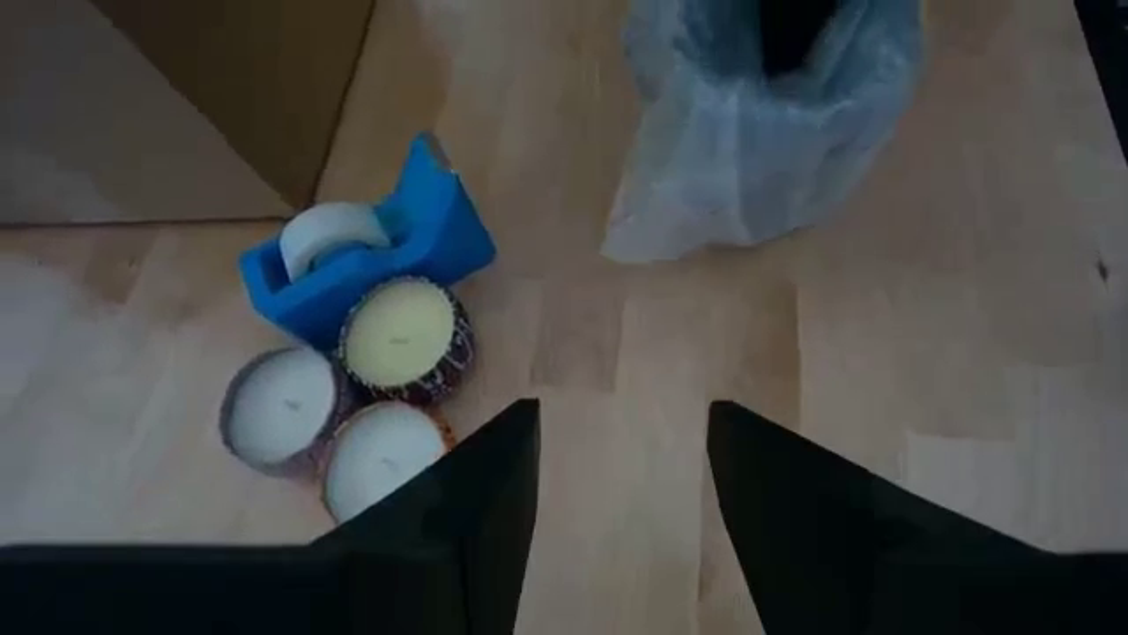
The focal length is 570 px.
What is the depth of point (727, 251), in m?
0.30
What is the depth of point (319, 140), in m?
0.35
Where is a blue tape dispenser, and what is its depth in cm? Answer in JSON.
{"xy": [381, 239], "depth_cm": 28.5}
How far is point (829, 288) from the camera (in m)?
0.28
